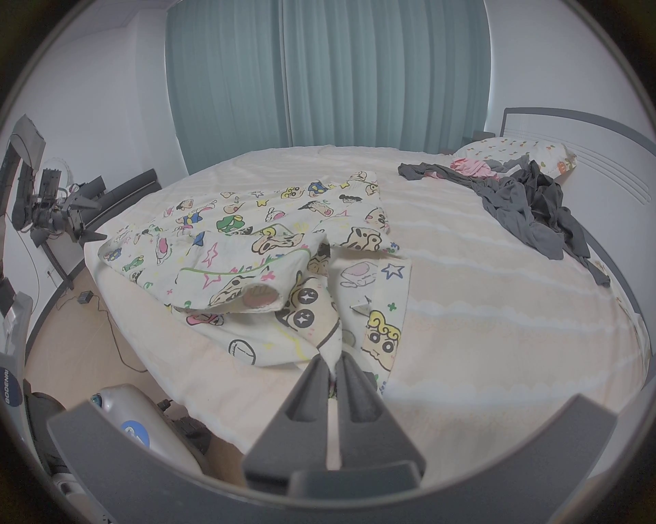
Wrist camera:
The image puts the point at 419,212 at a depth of 284 millimetres.
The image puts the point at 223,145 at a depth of 1557 millimetres.
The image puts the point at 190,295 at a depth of 118 millimetres.
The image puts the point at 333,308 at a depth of 107 millimetres.
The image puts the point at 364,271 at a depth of 177 millimetres.
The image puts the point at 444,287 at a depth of 161 millimetres.
